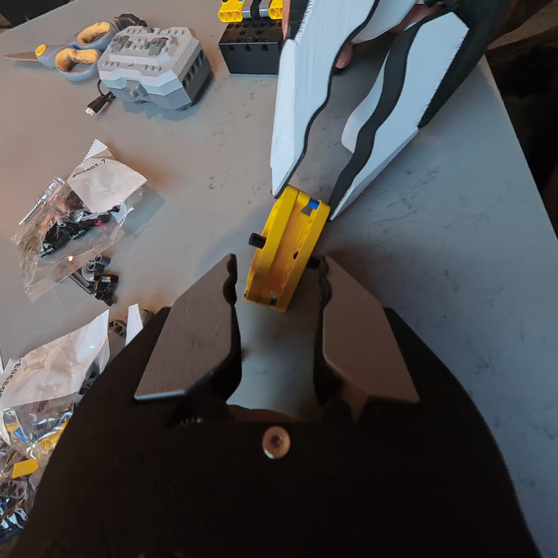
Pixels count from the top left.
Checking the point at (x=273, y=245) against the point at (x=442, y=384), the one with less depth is the point at (x=442, y=384).
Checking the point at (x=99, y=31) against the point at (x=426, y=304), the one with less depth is the point at (x=426, y=304).
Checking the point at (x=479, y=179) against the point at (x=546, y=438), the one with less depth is the point at (x=546, y=438).
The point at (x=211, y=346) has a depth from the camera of 3.0 inches.
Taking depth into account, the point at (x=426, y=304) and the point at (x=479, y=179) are 3.4 inches apart.
